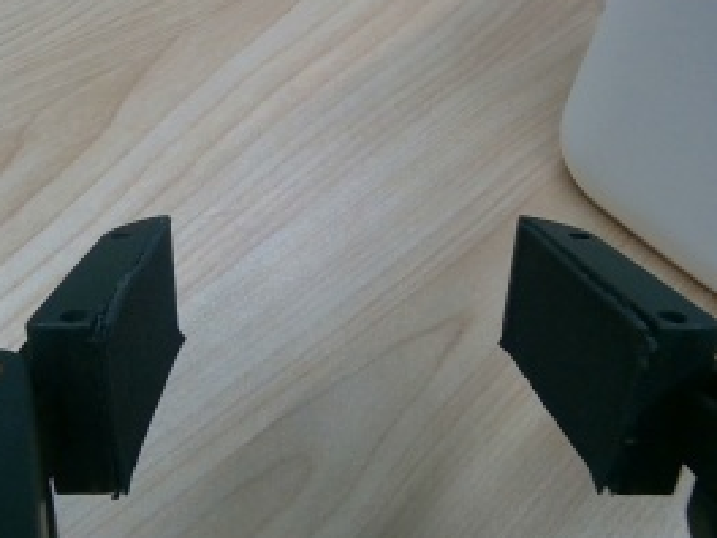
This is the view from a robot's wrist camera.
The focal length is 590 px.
How much extra depth does the spot at x=161, y=74 have over the spot at x=438, y=341? Tell me briefly.
=> Roughly 4.3 centimeters farther from the camera.
Estimate depth: the spot at x=400, y=156. Answer in a sentence.
=> The spot at x=400, y=156 sits about 16.9 centimeters away.
Please determine how far apart the spot at x=539, y=259 and the spot at x=210, y=216 are. Answer in a sentence.
=> My estimate is 8.9 centimeters.
What's the distance from my viewpoint to the spot at x=210, y=216? Tell me briefly.
=> Looks like 15.5 centimeters.
Distance of the spot at x=188, y=107 from the lens? Tell me briefly.
=> 17.5 centimeters or so.
Does the spot at x=563, y=205 lie beyond 30 centimeters of the camera?
=> No
Is the spot at x=539, y=259 out past 5 centimeters from the camera?
=> Yes
